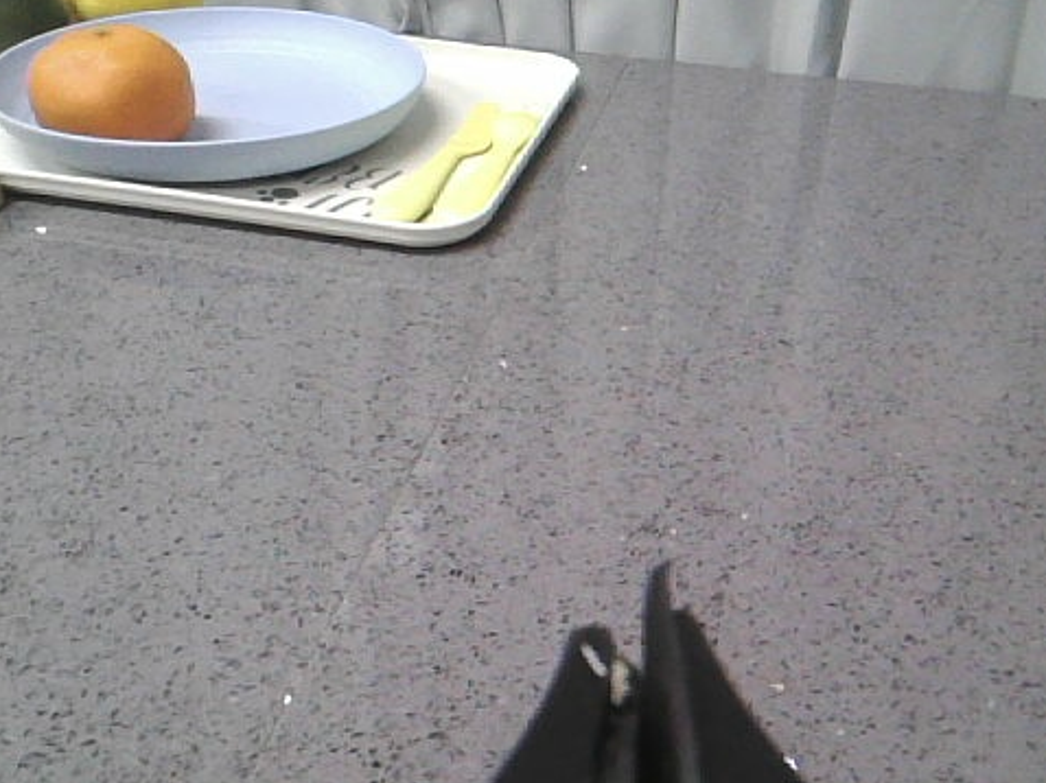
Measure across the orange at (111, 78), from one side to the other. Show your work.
Actual size: about 5.7 cm
Edges: (109, 136), (114, 24)
Apparent size = sqrt((114 - 109)^2 + (136 - 24)^2) = 112 px
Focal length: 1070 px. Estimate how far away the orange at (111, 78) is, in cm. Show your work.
Distance = focal length * actual size / apparent size = 1070 * 5.7 / 112 = 54.5 cm
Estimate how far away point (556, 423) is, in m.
0.394
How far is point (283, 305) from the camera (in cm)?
44.9
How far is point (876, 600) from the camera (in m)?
0.330
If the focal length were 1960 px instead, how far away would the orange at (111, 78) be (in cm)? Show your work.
Distance = focal length * actual size / apparent size = 1960 * 5.7 / 112 = 99.8 cm
